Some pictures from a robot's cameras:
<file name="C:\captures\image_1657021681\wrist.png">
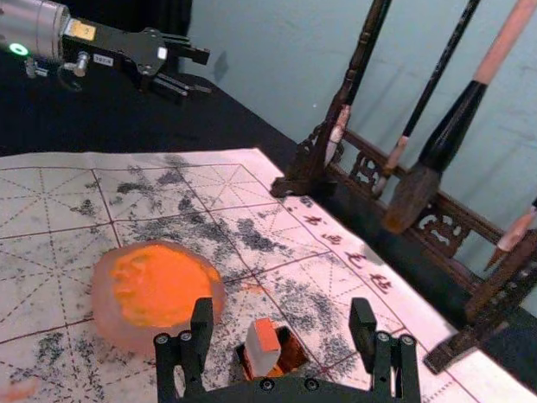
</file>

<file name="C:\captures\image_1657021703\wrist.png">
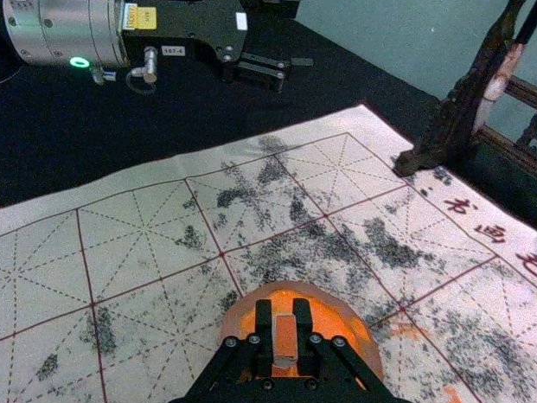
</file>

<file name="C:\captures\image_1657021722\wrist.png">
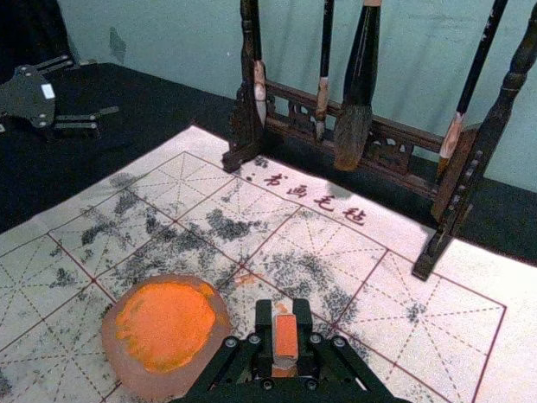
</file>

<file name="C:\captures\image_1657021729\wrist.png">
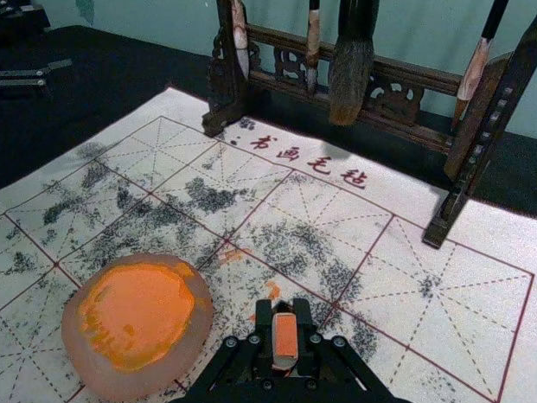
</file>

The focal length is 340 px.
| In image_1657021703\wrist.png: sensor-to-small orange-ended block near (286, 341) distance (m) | 0.14 |
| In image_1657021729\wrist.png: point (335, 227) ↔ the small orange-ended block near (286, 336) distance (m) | 0.15 |
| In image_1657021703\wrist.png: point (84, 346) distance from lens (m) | 0.22 |
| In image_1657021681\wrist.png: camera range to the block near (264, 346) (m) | 0.16 |
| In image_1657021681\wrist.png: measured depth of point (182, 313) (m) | 0.23 |
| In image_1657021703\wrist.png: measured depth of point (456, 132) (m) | 0.32 |
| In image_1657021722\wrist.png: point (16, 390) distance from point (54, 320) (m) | 0.06 |
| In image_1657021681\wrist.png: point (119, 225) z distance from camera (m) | 0.31 |
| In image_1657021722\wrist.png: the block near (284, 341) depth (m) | 0.14 |
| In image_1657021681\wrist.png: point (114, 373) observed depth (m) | 0.20 |
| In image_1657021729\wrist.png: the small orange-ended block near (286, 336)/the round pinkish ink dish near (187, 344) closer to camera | small orange-ended block |
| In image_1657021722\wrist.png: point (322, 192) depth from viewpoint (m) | 0.39 |
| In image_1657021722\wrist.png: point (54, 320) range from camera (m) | 0.29 |
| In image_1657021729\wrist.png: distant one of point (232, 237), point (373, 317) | point (232, 237) |
